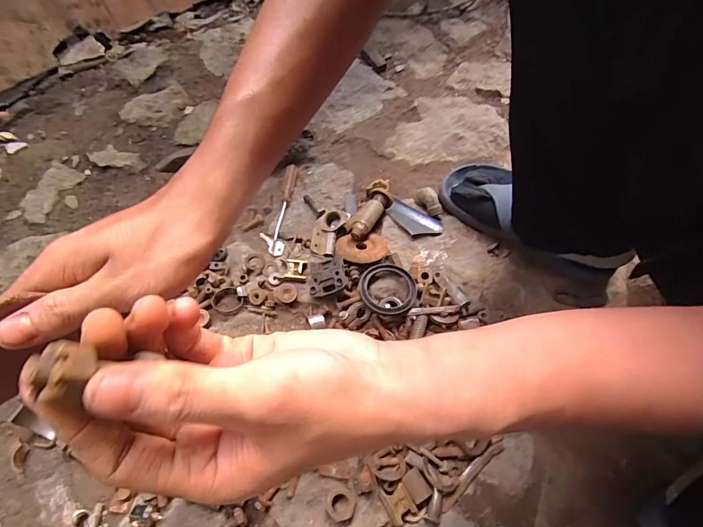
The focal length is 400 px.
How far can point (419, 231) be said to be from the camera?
0.59m

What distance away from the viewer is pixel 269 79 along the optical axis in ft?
0.74

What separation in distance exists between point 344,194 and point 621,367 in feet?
1.49

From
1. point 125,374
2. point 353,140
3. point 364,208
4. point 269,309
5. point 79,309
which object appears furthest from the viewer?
point 353,140

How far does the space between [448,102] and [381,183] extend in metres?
0.21

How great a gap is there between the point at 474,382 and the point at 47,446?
0.48 meters

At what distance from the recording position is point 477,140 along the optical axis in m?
0.67

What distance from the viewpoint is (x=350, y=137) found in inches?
26.76

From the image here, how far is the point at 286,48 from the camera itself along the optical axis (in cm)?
22.8

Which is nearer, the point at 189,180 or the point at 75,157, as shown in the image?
the point at 189,180

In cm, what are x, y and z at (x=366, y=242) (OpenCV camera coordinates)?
(1.9, -2.9, 57.3)

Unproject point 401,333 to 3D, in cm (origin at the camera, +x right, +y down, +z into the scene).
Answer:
(6.1, 8.9, 51.3)

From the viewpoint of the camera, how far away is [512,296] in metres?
0.56

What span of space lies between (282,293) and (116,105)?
468mm

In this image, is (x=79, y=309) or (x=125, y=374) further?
(x=79, y=309)

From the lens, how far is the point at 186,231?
210mm

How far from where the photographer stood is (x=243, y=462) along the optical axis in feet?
0.48

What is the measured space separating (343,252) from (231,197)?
331 mm

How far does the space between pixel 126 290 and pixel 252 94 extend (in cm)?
12.4

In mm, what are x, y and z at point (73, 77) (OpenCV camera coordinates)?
(-502, -335, 702)

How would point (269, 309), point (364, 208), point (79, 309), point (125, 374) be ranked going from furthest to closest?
point (364, 208), point (269, 309), point (79, 309), point (125, 374)

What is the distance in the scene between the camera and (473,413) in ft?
0.62

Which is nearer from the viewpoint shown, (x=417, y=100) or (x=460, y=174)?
(x=460, y=174)
